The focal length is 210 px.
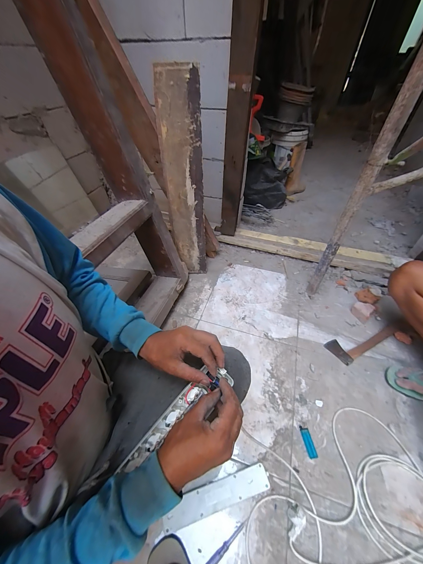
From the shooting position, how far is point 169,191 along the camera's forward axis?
847mm

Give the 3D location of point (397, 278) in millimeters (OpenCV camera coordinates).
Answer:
(623, -12, 703)

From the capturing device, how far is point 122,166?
64.5 cm

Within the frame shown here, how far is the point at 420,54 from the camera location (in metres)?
0.44

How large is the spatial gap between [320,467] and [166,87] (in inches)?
47.71

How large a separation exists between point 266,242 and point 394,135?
659 mm

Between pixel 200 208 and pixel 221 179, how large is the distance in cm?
34.6

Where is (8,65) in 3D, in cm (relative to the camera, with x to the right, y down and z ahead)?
(-83.4, -89.2, 86.5)

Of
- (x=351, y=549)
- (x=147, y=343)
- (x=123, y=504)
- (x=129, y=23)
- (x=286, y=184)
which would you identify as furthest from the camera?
(x=286, y=184)

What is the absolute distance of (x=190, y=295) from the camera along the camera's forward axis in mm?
984

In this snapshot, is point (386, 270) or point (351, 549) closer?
point (351, 549)

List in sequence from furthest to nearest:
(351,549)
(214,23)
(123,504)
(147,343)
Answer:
(214,23) > (351,549) > (147,343) > (123,504)

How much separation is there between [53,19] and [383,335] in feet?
4.40

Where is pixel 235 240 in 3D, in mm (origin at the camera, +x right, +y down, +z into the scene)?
(134, -238, 1191)

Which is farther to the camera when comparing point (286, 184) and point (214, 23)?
point (286, 184)

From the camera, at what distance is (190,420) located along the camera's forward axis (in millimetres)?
277

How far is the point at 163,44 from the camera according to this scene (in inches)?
32.55

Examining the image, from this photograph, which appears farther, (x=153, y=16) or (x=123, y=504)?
(x=153, y=16)

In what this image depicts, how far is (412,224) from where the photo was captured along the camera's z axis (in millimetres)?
1394

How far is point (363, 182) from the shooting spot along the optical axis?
2.042ft

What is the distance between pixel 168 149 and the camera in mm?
772

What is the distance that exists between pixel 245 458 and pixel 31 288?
2.170 ft

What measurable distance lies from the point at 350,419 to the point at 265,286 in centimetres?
57.3
